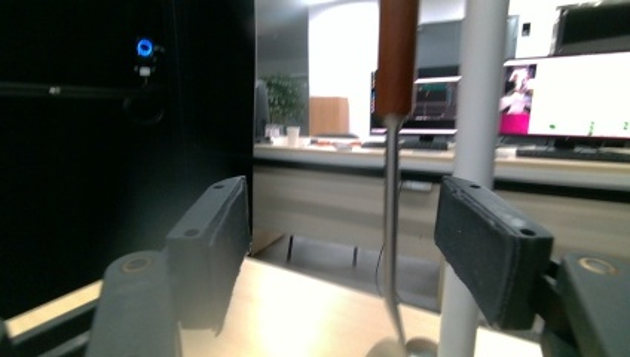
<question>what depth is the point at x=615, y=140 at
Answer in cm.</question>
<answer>129.3</answer>
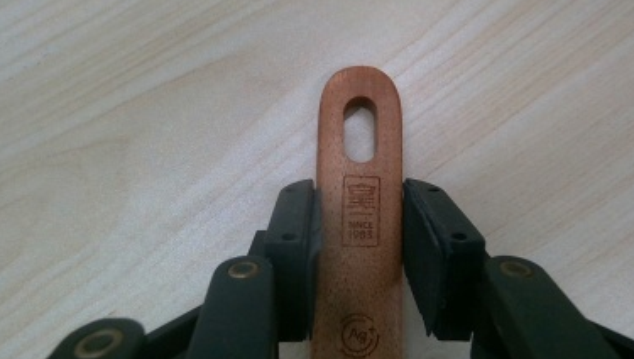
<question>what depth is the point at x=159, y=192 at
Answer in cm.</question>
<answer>11.5</answer>
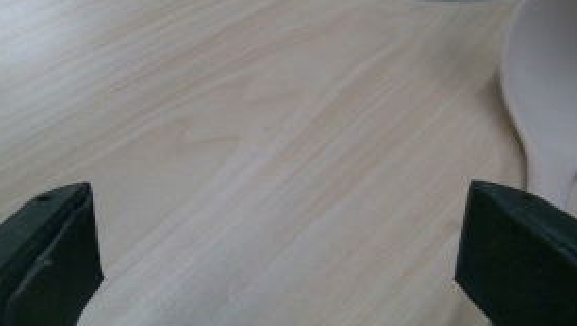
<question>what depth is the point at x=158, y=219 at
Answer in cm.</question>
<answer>16.3</answer>
